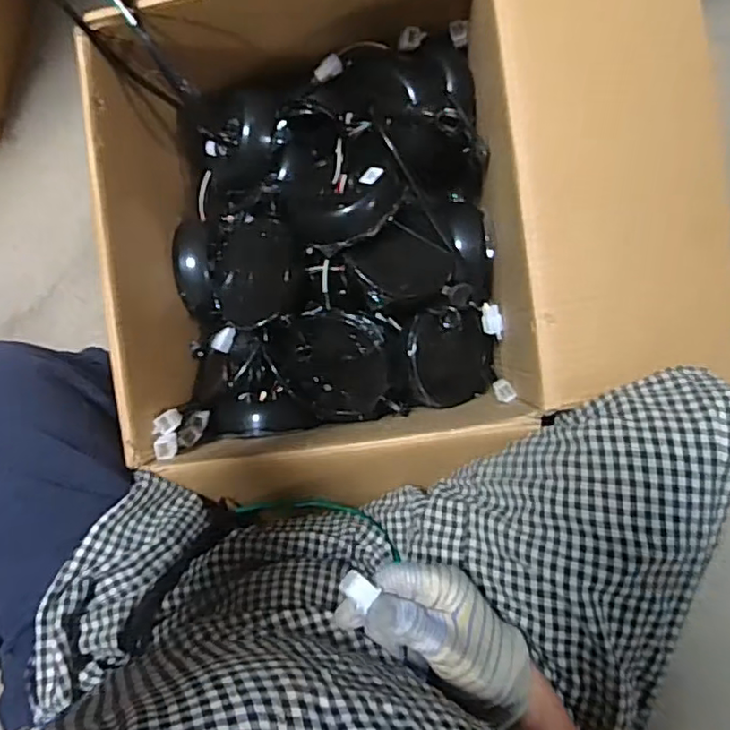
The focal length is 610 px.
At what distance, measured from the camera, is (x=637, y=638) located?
16.51 inches

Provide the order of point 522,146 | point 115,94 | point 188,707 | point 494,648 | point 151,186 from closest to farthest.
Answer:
point 188,707 < point 494,648 < point 522,146 < point 115,94 < point 151,186

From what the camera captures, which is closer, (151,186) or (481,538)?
(481,538)

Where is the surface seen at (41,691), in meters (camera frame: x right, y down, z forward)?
(-0.225, 0.227, 0.422)

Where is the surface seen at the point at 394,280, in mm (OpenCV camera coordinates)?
(31, -90, 651)

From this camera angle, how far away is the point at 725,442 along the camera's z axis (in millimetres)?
406

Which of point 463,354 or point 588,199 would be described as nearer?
point 588,199

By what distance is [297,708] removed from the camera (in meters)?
0.273

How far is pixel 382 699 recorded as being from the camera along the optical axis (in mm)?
303

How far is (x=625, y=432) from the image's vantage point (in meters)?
0.421

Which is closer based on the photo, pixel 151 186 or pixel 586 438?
pixel 586 438

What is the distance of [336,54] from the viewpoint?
637mm

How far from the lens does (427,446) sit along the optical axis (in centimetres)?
53.4

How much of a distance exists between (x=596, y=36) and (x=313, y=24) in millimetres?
269

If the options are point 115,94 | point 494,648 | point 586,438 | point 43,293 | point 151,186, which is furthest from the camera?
point 43,293

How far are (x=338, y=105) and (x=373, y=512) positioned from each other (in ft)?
1.396

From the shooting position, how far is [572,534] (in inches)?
16.44

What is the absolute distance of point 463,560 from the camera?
1.468 ft

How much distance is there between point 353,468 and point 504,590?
0.174 m

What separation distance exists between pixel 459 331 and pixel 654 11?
0.331 meters

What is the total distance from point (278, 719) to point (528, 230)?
1.253 feet

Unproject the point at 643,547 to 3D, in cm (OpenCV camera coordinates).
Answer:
(17.9, 11.7, 40.1)

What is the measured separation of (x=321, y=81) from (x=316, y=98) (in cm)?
1.8
